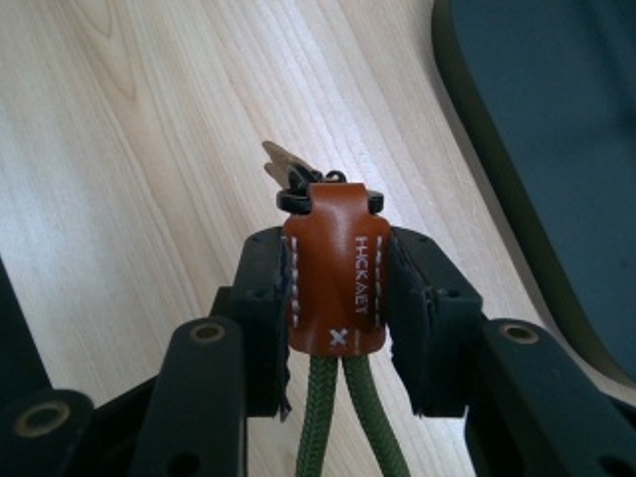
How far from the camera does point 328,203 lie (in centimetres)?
8.0

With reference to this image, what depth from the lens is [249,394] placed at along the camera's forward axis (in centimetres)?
7.4

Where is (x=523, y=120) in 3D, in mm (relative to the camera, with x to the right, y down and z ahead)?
(118, -68, 252)

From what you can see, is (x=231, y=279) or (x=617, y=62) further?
(x=617, y=62)

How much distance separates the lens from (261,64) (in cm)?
24.2

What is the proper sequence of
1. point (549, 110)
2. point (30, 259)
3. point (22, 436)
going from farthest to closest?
point (549, 110) → point (30, 259) → point (22, 436)

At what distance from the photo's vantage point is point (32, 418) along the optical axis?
0.05 metres

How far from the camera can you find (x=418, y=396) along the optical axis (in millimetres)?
77

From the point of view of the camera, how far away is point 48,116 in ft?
0.76

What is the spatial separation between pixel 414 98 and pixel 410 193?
0.06m

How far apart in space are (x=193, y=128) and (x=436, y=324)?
0.666ft

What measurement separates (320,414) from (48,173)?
217 millimetres

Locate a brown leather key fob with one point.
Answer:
(336, 283)

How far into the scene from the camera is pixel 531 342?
0.07 meters

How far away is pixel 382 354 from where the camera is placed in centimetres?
23.8

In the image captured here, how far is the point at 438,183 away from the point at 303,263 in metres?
0.18

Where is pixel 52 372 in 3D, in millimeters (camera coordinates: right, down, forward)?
(-143, 72, 225)

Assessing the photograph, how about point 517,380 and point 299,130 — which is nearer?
point 517,380
